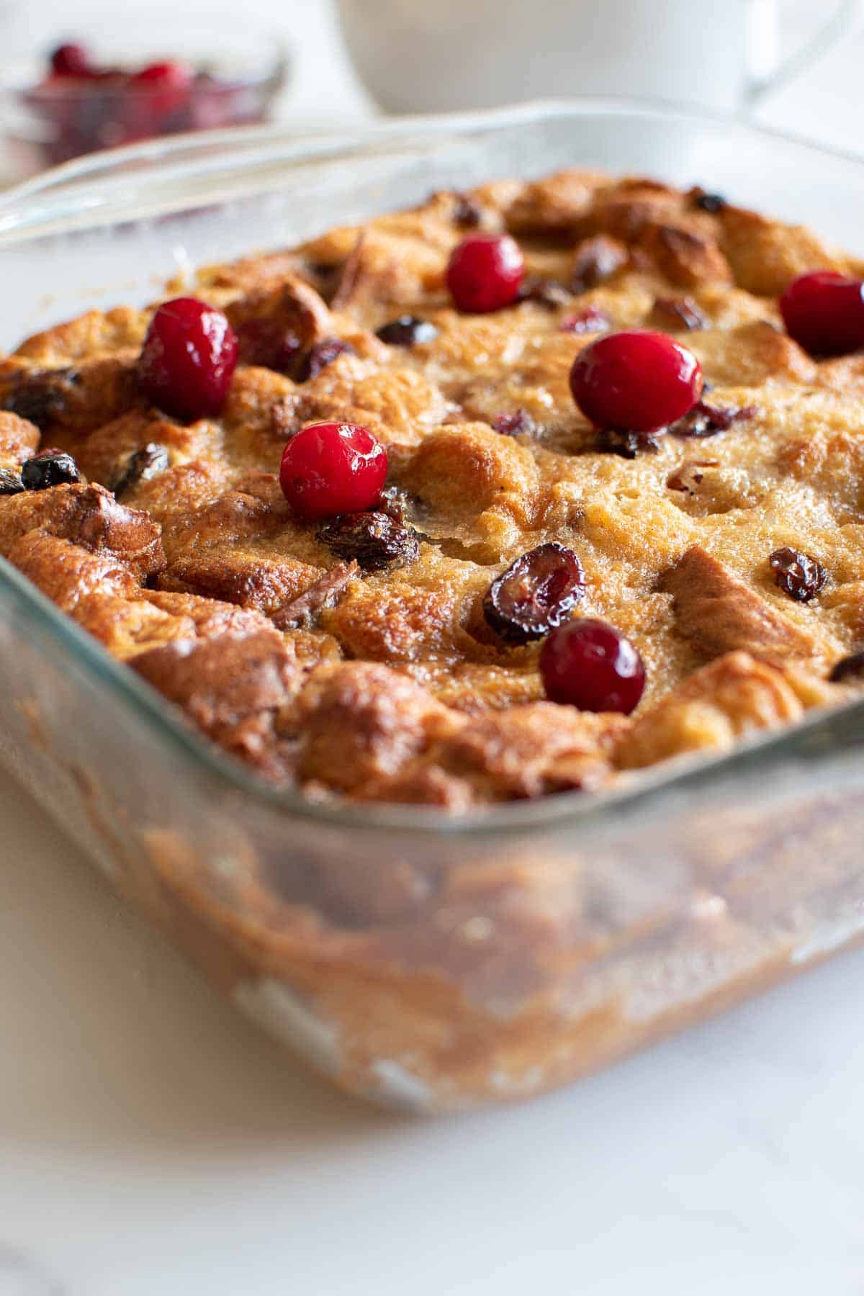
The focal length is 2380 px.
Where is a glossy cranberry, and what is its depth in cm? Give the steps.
Position in the image: (635, 380)
Opposite edges: (570, 382), (701, 379)
Size in pixels = √((701 − 570)² + (382 − 379)²) = 131 px
Physical size ≈ 1.9 cm
Depth = focal length × physical size ÷ size in pixels = 2380 × 1.9 ÷ 131 = 34.5 cm
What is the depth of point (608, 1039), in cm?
27.2
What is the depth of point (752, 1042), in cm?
28.9
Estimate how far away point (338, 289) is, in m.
0.400
